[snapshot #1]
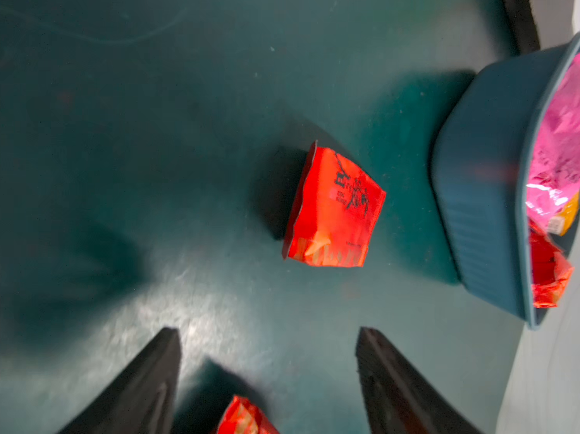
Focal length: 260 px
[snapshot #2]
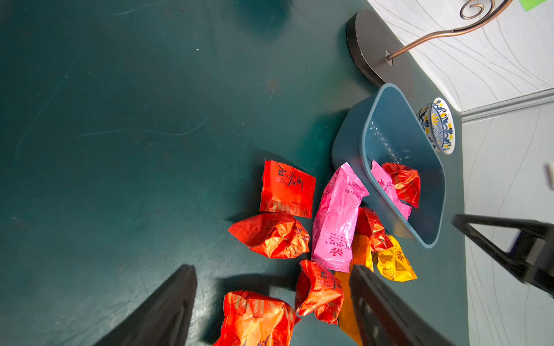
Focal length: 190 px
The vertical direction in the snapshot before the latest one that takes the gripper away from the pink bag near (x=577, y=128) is down.
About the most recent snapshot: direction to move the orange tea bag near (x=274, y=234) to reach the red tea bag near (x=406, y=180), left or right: right
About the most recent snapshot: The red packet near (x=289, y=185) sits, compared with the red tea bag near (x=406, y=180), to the left in the photo.
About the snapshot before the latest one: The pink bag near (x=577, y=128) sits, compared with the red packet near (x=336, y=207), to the right in the photo.
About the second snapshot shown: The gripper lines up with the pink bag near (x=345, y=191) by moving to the right.
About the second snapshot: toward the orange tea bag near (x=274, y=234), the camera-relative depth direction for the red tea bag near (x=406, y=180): closer
